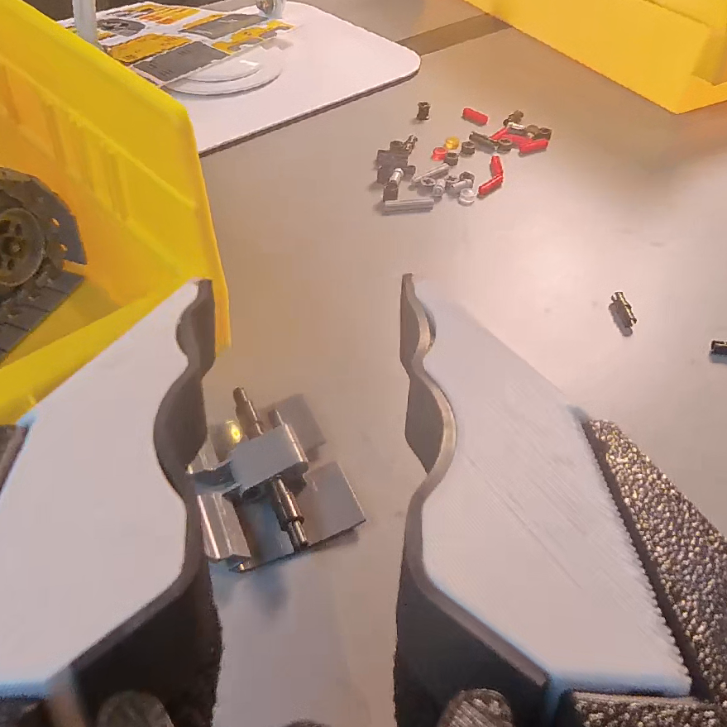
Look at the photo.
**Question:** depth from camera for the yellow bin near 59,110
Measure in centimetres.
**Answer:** 23.0 cm.

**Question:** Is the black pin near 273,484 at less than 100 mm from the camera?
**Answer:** No.

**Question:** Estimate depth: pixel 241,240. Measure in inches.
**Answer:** 12.0 in.

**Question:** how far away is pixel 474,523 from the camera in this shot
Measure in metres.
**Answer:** 0.081 m.

